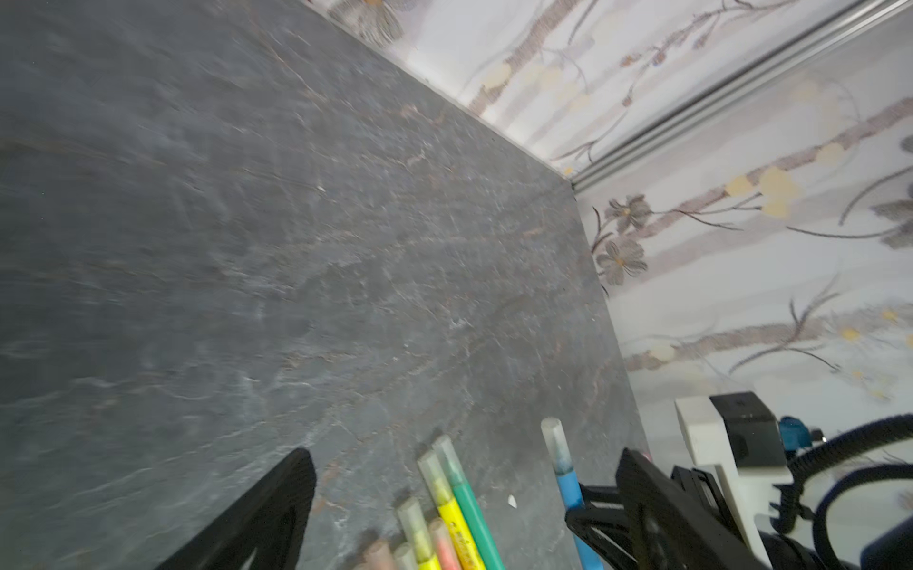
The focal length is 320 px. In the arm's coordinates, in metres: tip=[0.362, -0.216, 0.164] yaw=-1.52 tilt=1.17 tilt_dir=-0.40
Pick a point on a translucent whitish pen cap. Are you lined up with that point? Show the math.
Translucent whitish pen cap: pixel (553, 432)
Spot straight below the gripper: (277, 471)
Offset right in the picture ≈ 0.150 m
Offset up in the picture ≈ 0.021 m
Picture right, in the arm's axes = (cos(yaw), sin(yaw)) = (cos(-1.52), sin(-1.52)) = (0.051, -0.999)
Picture up, in the arm's axes = (-sin(yaw), cos(yaw)) = (0.999, 0.051)
Move = offset right × picture right + offset up × picture up = 0.150 × (0.051, -0.999) + 0.021 × (0.999, 0.051) = (0.029, -0.149) m
Target = tip + move = (0.362, -0.216) + (0.029, -0.149) = (0.391, -0.365) m
Length of the move = √(0.029² + (-0.149)²) = 0.152 m
Lined up (within 0.02 m)? 0.152 ≥ 0.02, so no
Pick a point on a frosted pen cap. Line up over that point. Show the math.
Frosted pen cap: pixel (404, 549)
Spot straight below the gripper: (277, 471)
Offset right in the picture ≈ 0.090 m
Offset up in the picture ≈ -0.045 m
Picture right, in the arm's axes = (cos(yaw), sin(yaw)) = (cos(-1.52), sin(-1.52)) = (0.051, -0.999)
Picture up, in the arm's axes = (-sin(yaw), cos(yaw)) = (0.999, 0.051)
Move = offset right × picture right + offset up × picture up = 0.090 × (0.051, -0.999) + (-0.045) × (0.999, 0.051) = (-0.040, -0.092) m
Target = tip + move = (0.362, -0.216) + (-0.040, -0.092) = (0.322, -0.308) m
Length of the move = √((-0.040)² + (-0.092)²) = 0.100 m
Lined up before moving (within 0.02 m)? 0.100 ≥ 0.02, so no
